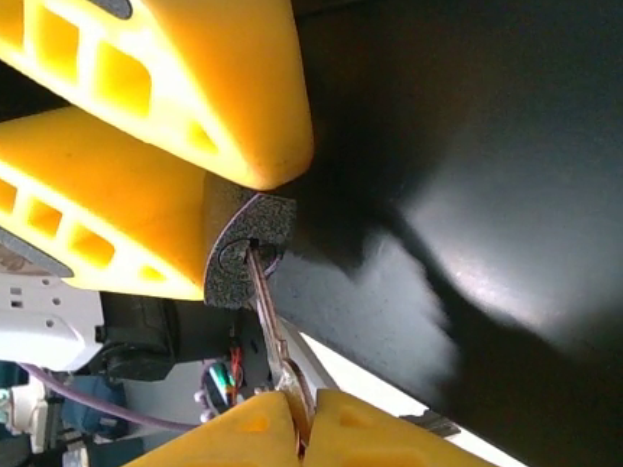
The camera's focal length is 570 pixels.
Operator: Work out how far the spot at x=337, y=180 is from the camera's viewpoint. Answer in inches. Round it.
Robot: I'd say 4 inches.
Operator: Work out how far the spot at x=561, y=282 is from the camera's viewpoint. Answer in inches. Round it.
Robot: I'd say 3 inches.
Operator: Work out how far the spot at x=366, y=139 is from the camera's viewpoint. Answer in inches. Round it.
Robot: I'd say 4 inches.
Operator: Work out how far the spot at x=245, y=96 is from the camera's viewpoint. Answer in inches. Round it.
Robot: I'd say 4 inches.
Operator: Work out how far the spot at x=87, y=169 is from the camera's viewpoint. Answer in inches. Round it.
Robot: I'd say 5 inches.
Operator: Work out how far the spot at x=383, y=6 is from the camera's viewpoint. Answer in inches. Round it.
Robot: I'd say 4 inches.
